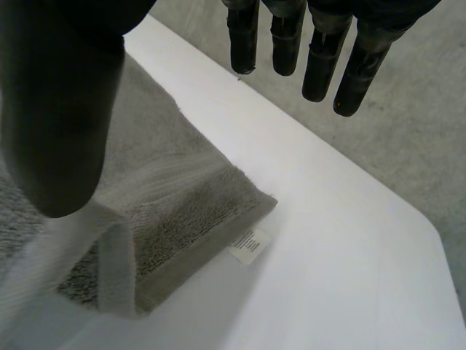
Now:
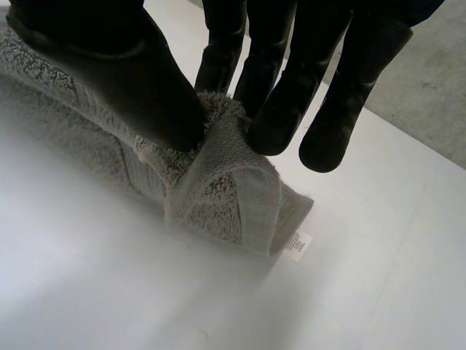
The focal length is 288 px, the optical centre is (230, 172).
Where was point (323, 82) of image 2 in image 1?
[255, 91]
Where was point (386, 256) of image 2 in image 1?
out of view
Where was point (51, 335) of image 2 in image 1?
out of view
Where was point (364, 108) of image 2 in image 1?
[302, 126]
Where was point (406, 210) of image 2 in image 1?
[370, 275]
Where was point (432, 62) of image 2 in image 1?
[380, 78]
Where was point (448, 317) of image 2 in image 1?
out of view
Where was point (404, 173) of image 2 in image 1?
[357, 214]
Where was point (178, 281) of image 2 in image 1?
out of view
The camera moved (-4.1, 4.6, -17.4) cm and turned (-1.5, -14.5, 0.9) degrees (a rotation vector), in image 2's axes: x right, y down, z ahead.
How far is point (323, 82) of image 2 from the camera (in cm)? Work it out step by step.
Match in image 1: (255, 91)
Lens distortion: small
With the camera's turn undone = (255, 91) rotated by (1.5, 14.5, -0.9) degrees = (331, 77)
Shift in x = 331 - 323 = 8 px, too small to triangulate
Depth: about 73.9 cm
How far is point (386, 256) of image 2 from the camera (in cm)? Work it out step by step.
Match in image 1: out of view, so can't triangulate
Depth: about 36.8 cm
